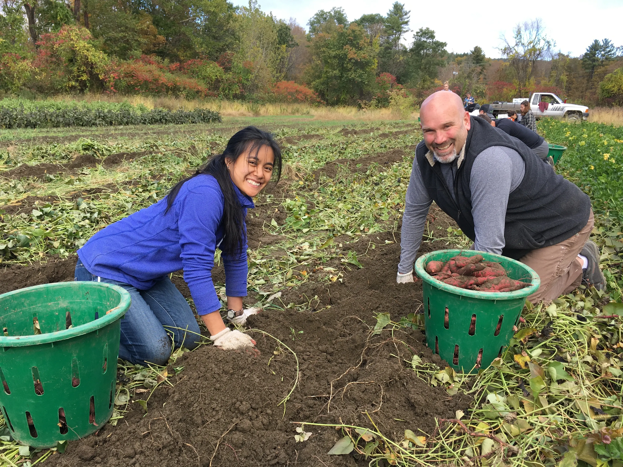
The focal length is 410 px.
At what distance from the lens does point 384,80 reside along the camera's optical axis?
38.6 metres

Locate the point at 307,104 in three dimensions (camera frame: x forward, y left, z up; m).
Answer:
(32.38, 0.33, 10.14)

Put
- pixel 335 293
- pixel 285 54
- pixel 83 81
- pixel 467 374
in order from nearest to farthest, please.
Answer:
1. pixel 467 374
2. pixel 335 293
3. pixel 83 81
4. pixel 285 54

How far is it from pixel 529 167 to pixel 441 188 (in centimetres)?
51

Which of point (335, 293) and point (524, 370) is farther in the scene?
point (335, 293)

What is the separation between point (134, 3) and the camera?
109 feet

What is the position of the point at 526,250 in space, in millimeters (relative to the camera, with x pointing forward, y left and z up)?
(2828, -1478, -117)

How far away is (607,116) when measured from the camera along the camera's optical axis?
21672mm

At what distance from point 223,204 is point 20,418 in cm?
129

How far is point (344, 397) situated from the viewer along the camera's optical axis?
6.51 feet

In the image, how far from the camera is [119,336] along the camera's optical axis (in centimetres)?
198

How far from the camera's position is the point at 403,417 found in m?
1.84

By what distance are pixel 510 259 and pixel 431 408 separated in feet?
3.08

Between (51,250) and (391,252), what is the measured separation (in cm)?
320

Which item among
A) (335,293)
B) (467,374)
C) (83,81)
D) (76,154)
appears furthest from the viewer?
(83,81)

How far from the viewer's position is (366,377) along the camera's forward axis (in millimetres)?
2031

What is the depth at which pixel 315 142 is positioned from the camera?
11023mm

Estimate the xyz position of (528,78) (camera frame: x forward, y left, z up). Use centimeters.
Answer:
(3928, -2078, 1480)

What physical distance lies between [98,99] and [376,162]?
730 inches

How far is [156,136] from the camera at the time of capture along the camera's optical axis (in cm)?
1152

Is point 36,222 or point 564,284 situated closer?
point 564,284

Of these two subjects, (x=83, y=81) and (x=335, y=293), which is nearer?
(x=335, y=293)

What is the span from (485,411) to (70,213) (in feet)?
14.3
